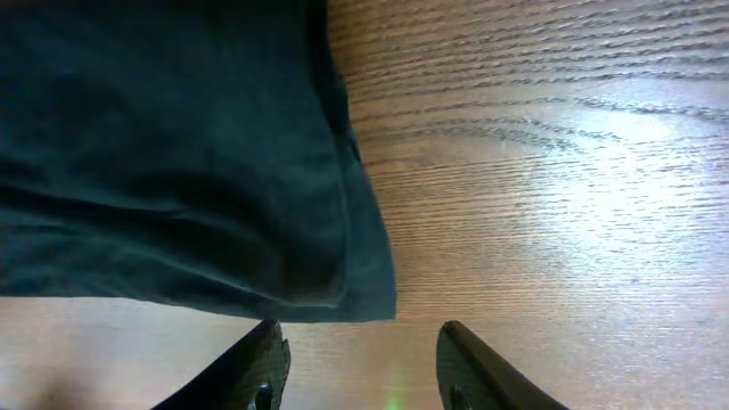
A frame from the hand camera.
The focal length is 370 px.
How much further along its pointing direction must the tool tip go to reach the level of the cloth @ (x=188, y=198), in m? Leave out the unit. 0.068
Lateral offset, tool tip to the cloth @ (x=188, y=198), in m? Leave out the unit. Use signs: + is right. -0.072
